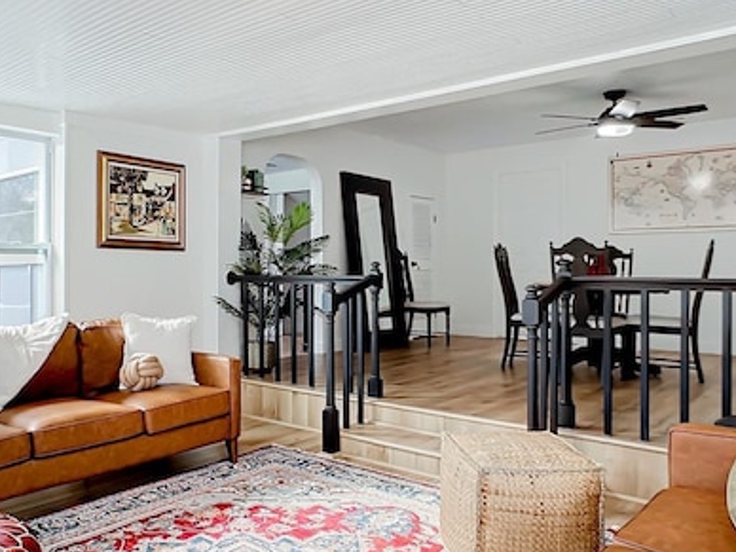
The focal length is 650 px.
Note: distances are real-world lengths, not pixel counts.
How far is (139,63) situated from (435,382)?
3.18 meters

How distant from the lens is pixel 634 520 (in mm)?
1956

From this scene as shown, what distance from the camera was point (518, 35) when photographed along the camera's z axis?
333 centimetres

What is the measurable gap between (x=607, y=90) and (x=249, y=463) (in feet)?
13.9

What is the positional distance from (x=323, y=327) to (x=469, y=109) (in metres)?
2.60

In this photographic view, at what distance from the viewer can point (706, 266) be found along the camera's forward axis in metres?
5.41

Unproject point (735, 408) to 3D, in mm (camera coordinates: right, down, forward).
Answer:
(2380, 881, 4629)

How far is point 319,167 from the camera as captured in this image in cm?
657

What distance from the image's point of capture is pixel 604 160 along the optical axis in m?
7.74

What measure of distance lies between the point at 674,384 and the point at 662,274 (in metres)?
2.29

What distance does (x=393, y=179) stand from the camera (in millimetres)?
7691

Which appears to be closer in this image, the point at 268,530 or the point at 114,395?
the point at 268,530

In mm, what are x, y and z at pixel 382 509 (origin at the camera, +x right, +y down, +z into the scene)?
(59, 1124, 3127)

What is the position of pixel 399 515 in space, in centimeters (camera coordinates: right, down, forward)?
(14, 112, 306)

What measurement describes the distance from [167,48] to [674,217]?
593 centimetres

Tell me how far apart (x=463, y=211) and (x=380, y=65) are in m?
5.06

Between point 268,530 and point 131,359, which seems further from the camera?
point 131,359

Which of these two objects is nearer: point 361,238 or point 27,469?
point 27,469

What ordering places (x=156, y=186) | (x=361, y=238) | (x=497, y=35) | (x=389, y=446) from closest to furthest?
(x=497, y=35) → (x=389, y=446) → (x=156, y=186) → (x=361, y=238)

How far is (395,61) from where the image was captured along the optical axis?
144 inches

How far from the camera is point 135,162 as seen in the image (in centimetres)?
490

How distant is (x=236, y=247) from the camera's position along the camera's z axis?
5525mm

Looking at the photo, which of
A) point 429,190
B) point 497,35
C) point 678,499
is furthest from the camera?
point 429,190
